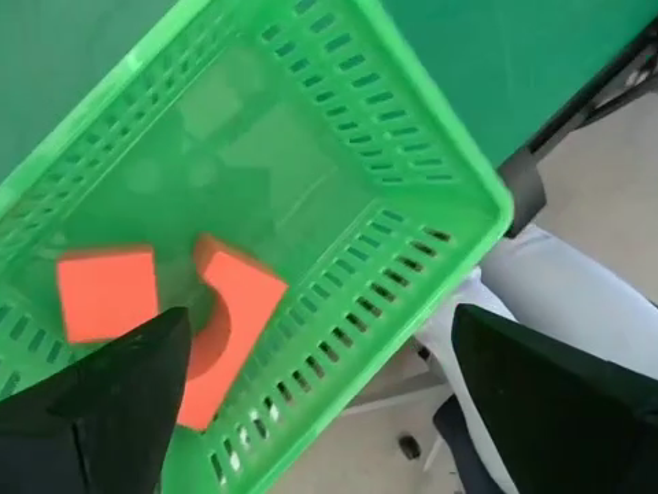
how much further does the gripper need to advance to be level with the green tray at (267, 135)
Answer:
7.8 cm
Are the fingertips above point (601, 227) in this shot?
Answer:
no
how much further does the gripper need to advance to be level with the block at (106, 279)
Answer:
3.3 cm
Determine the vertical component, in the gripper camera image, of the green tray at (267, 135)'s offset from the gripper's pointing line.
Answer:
3.9 cm up
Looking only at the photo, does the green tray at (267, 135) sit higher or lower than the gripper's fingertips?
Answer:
higher
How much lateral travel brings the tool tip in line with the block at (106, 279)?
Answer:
6.4 cm to the left
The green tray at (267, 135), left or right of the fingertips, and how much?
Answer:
1.4 cm to the left
